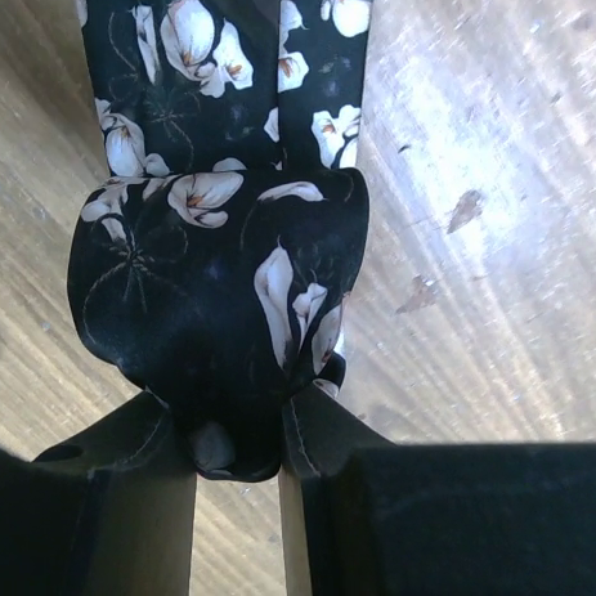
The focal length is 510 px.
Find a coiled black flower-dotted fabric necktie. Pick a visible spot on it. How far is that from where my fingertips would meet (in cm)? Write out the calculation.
Where the fingertips would meet: pixel (239, 356), depth ≈ 14.9 cm
Coiled black flower-dotted fabric necktie: pixel (218, 251), depth ≈ 8.8 cm
Forward = object depth − fingertip depth = 8.8 − 14.9 = -6.1 cm
Right of the fingertips ≈ -0.1 cm
Down from the fingertips ≈ -2.6 cm
Distance = √(forward² + right² + down²) = √((-6.1)² + (-0.1)² + (-2.6)²) = 6.6 cm
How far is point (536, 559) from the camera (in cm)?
2.9
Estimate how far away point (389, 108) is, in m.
0.129
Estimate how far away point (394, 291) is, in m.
0.152
